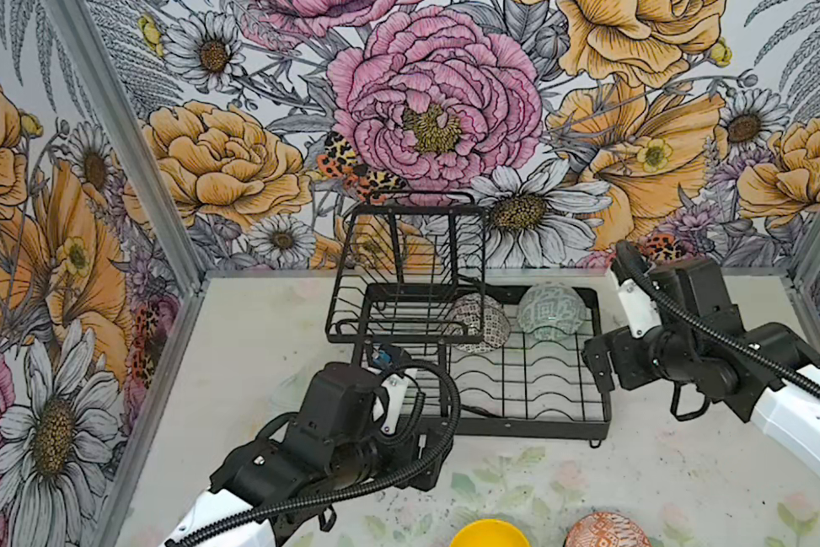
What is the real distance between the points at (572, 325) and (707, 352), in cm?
54.4
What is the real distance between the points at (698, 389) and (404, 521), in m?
0.50
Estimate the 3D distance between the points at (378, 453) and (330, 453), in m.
0.09
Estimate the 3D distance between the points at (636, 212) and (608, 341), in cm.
52.8
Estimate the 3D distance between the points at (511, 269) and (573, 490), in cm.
49.1
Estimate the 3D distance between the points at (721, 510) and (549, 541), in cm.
25.8
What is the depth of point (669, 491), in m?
0.95
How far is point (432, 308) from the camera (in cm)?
92.6
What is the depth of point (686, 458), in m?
0.99
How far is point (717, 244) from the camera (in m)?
1.24
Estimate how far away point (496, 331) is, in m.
1.11
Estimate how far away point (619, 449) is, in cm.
99.9
